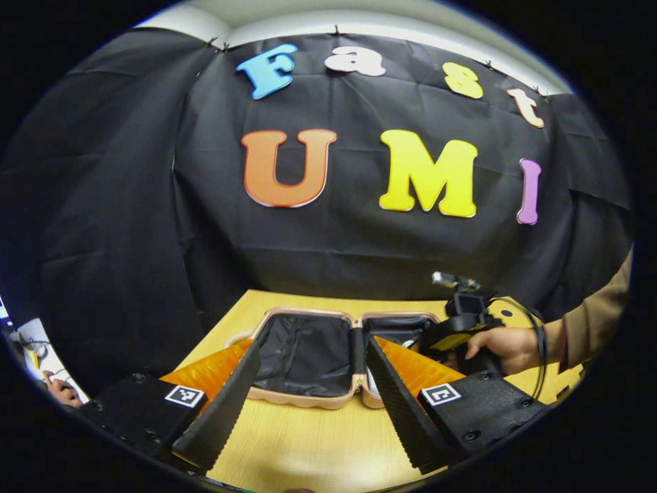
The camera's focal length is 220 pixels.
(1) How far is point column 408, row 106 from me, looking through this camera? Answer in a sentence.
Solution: The estimated depth of point column 408, row 106 from the camera is 0.545 meters.
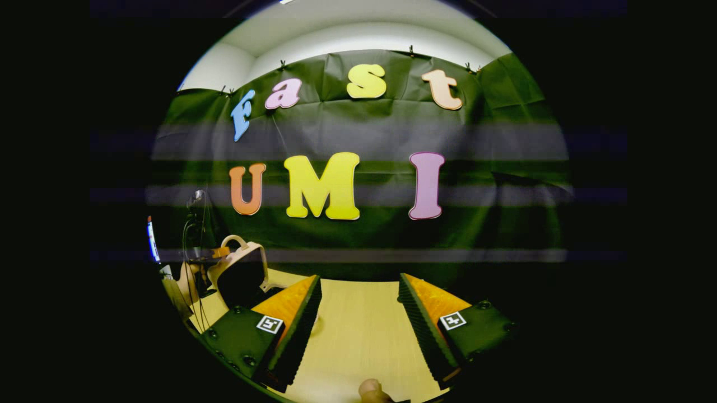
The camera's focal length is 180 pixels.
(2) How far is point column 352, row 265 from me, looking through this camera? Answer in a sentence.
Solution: The estimated depth of point column 352, row 265 from the camera is 0.861 meters.
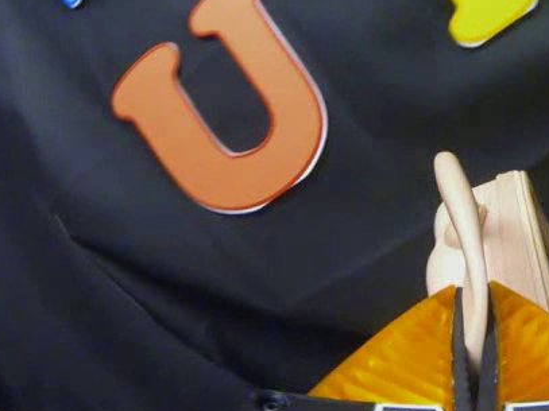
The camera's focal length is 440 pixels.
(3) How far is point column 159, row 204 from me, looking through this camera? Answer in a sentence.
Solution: The estimated depth of point column 159, row 204 from the camera is 0.639 meters.
